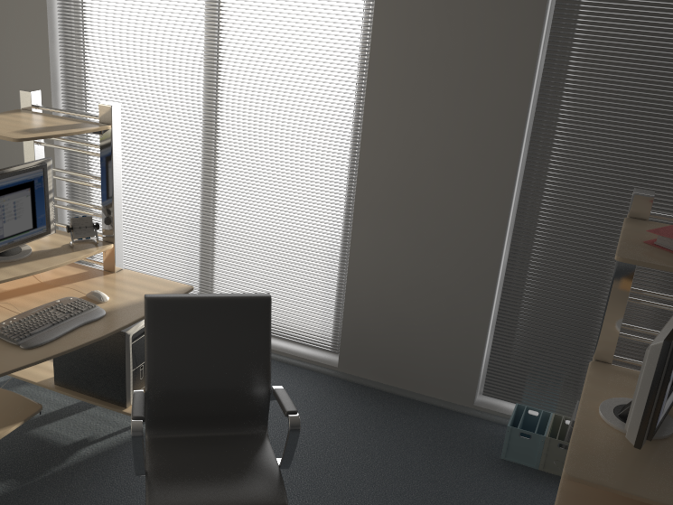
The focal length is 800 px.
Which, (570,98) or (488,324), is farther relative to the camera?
(488,324)

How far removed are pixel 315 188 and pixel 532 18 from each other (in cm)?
141

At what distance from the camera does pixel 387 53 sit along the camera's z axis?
3.99 meters

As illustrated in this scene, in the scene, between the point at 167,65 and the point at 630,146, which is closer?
the point at 630,146

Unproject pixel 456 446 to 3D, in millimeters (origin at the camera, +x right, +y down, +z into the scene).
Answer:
(611, 991, 4092)

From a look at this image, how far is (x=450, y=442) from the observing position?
4.12m

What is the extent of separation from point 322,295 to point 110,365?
1323mm

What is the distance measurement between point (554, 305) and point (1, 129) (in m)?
2.77

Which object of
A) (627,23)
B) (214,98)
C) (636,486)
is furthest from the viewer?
(214,98)

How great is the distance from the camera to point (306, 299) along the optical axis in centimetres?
466

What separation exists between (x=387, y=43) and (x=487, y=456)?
2103mm

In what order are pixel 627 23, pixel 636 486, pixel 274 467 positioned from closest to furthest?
pixel 636 486 → pixel 274 467 → pixel 627 23

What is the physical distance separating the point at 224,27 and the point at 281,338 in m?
1.82

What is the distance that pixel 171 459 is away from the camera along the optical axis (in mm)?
2901

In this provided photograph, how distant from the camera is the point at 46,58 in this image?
187 inches

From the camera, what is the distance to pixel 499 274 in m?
4.17

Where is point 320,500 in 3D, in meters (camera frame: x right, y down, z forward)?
(-0.07, 1.12, 3.58)

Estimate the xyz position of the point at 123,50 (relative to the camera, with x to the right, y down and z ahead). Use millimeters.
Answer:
(-1234, -1170, 4619)

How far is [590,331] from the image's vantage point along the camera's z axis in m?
4.11

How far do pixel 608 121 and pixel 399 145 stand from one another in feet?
3.22

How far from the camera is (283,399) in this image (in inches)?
115

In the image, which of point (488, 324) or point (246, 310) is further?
point (488, 324)

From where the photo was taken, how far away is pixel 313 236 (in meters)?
4.53
